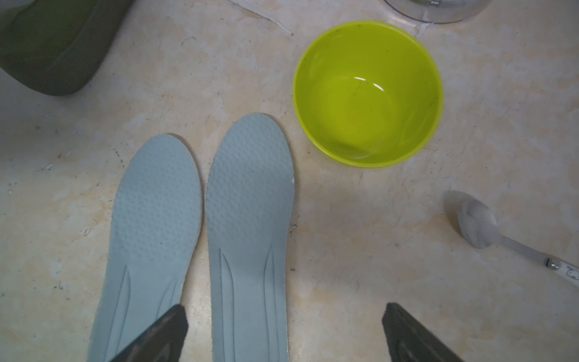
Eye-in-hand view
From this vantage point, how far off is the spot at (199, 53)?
roughly 21.5cm
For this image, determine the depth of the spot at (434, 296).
roughly 17.8cm
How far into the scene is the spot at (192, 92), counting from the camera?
roughly 20.9cm
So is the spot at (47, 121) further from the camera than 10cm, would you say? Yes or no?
yes
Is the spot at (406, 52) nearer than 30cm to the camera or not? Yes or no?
yes
